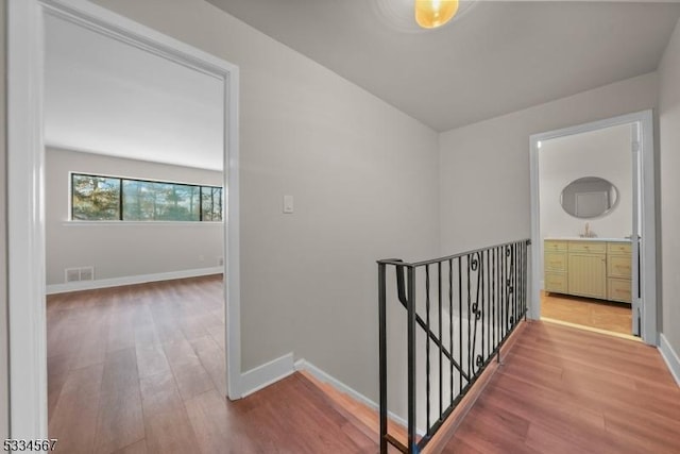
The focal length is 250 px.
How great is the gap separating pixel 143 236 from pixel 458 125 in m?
5.68

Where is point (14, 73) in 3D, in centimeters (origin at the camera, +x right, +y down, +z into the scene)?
(-122, -57, 92)

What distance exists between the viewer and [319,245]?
6.25ft

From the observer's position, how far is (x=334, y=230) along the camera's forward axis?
2.01 meters

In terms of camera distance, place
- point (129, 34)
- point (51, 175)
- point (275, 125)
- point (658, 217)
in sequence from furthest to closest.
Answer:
1. point (51, 175)
2. point (658, 217)
3. point (275, 125)
4. point (129, 34)

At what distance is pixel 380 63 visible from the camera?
6.35ft

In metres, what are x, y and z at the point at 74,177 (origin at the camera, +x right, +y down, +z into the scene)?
(-4.48, -0.84, 4.17)

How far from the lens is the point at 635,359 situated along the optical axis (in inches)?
73.7

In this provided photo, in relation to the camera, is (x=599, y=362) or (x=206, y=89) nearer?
(x=599, y=362)

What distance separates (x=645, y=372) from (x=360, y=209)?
232 centimetres

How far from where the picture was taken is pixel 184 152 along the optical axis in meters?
4.27

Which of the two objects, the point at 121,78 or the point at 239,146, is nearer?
the point at 239,146

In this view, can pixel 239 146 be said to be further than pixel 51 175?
No

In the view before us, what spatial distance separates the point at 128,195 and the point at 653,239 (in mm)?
7097

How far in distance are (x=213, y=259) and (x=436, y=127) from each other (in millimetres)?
5171

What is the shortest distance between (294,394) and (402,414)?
1.96m

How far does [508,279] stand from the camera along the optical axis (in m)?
2.31

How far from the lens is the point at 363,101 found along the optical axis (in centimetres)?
232

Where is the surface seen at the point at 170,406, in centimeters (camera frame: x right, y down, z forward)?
(-94, 100, 137)

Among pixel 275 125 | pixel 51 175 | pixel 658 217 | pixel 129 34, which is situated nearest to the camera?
pixel 129 34

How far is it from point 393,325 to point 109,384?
7.71 ft

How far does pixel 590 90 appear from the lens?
233 cm

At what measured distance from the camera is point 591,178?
12.2 ft
